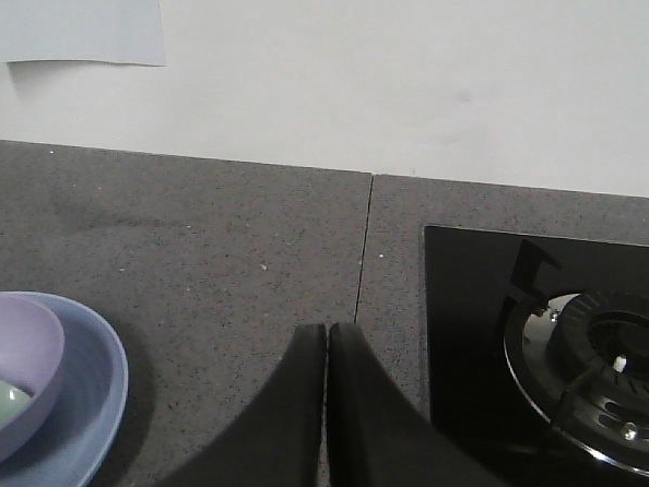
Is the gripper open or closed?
The gripper looks closed, with its dark fingers meeting in the middle.
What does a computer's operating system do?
It manages the computer's hardware and lets other programs run.
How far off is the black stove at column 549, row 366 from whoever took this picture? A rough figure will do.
42cm
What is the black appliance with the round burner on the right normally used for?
Cooking or heating food
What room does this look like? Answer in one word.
Kitchen
